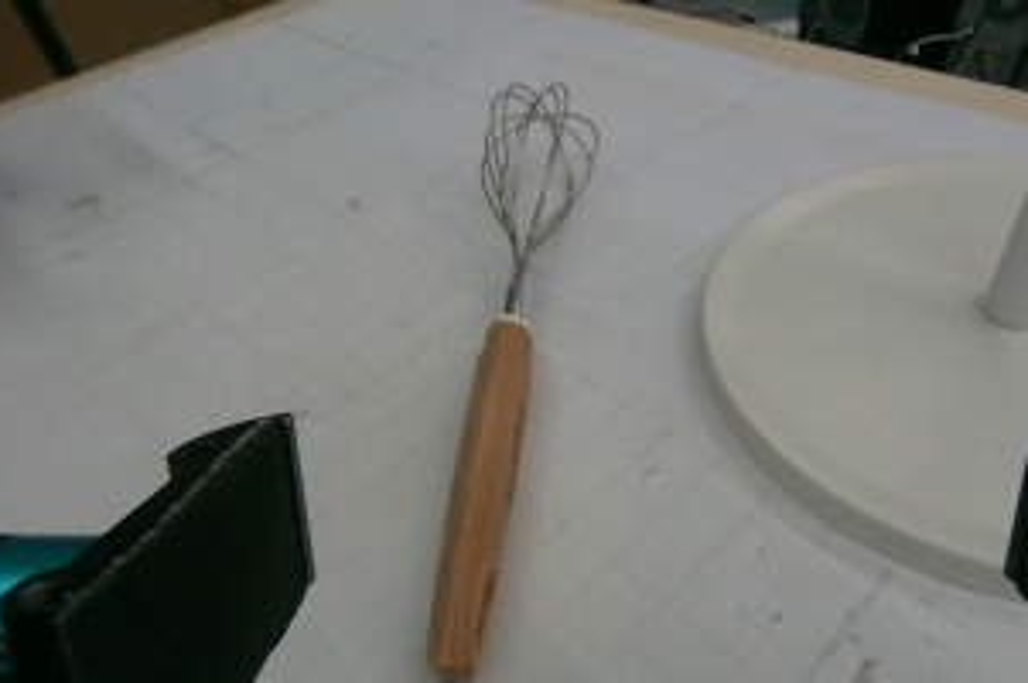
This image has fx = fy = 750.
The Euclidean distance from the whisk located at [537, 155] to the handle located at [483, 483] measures 22.9 centimeters.
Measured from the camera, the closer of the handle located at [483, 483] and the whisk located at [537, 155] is the handle.
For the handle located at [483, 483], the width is 1.6 centimeters.
